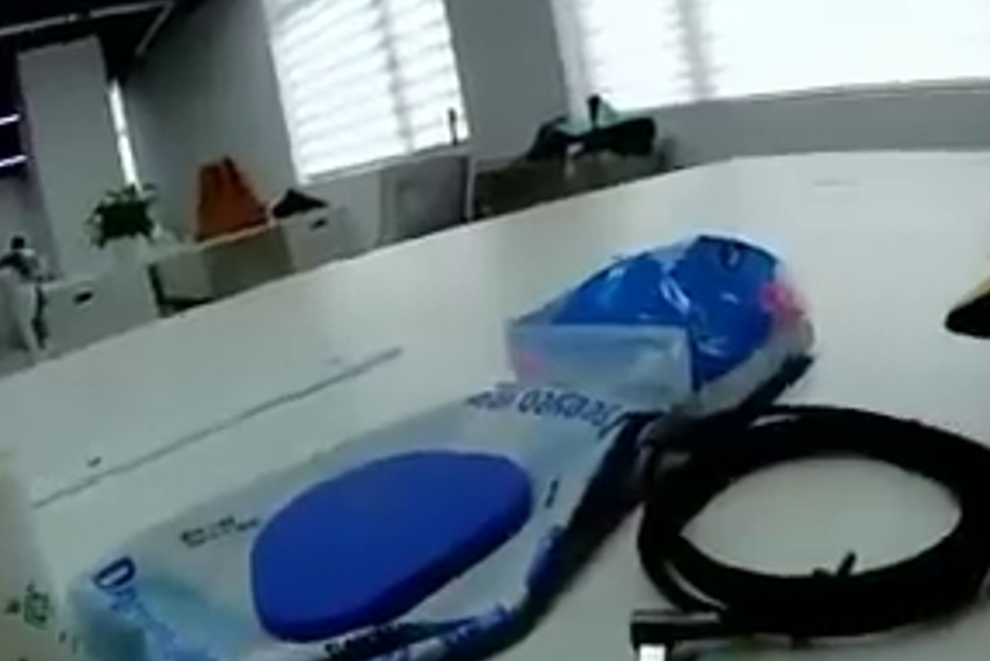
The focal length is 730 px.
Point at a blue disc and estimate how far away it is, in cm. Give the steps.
Position in the image: (399, 524)
Edges: (254, 583), (530, 491)
Apparent span = sqrt((530 - 254)**2 + (583 - 491)**2) = 291 px
Real span ~ 10.2 cm
Distance from the camera = focal length * real span / apparent span = 730 * 10.2 / 291 = 25.6 cm
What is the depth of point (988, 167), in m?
1.02
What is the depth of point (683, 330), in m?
0.29
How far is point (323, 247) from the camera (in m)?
3.24
